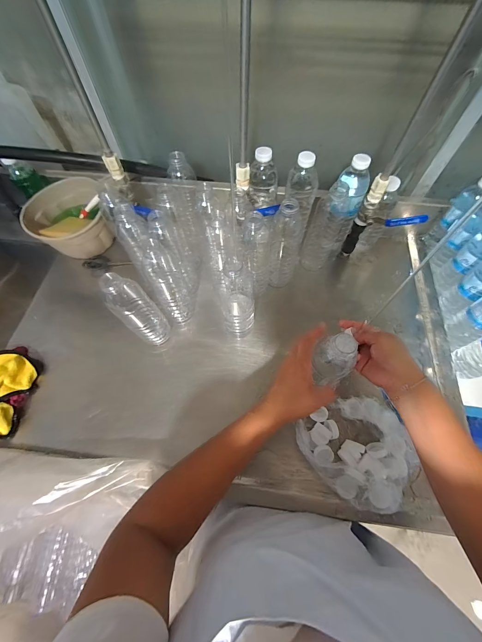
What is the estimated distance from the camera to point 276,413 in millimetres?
362

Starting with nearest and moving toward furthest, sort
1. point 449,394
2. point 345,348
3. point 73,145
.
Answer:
point 345,348 < point 449,394 < point 73,145

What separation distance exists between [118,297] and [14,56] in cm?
59.5

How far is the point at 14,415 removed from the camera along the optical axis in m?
0.484

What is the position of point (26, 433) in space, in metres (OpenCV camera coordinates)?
(-0.391, 0.205, 0.487)

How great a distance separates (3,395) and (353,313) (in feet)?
2.417

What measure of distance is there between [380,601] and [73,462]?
46.3cm

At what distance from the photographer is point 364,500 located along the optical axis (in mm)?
408

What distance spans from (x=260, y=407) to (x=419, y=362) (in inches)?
13.99

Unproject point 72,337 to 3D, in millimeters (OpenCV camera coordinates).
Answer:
(-376, 38, 597)

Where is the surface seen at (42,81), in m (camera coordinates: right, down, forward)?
(-0.435, -0.526, 0.586)

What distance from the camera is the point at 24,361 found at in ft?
1.709

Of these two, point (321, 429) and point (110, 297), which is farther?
point (321, 429)

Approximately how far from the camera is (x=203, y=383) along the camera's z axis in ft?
1.660

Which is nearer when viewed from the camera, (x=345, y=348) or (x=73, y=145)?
(x=345, y=348)

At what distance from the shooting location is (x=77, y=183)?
625mm

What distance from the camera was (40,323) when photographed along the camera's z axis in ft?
1.908

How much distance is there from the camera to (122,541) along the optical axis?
282 mm

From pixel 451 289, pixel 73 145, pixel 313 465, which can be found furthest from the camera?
pixel 73 145

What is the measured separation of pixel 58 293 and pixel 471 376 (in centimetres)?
89.3

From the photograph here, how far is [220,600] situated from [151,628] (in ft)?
0.167

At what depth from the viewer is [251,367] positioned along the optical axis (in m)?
0.529
